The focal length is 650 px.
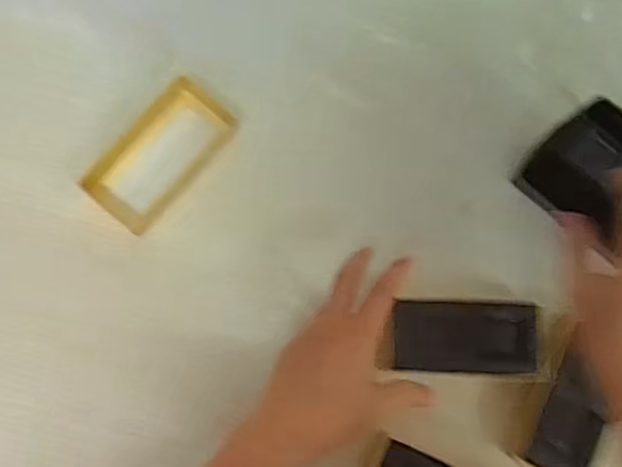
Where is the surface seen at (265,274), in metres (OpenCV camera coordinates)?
(-0.035, 0.032, 0.497)

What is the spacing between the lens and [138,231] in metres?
0.490

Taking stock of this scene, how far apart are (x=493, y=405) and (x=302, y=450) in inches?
7.19

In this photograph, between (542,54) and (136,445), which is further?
(542,54)

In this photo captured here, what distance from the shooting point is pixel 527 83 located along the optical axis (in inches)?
20.86

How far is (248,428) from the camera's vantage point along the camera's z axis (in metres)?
0.365

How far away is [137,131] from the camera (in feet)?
1.618

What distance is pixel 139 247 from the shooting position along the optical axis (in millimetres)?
489

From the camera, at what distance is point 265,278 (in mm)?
497

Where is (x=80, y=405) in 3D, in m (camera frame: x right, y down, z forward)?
(-0.172, 0.128, 0.477)

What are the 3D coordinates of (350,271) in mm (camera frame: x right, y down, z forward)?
(27, 26, 450)

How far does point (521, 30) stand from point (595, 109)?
4.49 inches

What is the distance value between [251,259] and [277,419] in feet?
0.517

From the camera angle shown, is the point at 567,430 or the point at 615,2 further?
the point at 615,2

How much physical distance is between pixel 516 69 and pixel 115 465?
0.439 m

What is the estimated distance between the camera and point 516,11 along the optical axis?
0.531 meters

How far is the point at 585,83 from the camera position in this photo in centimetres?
53.3

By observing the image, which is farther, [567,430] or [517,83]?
[517,83]

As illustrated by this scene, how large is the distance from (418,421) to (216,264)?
20.5cm

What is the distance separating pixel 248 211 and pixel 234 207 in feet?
0.037

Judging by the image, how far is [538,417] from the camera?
464 mm
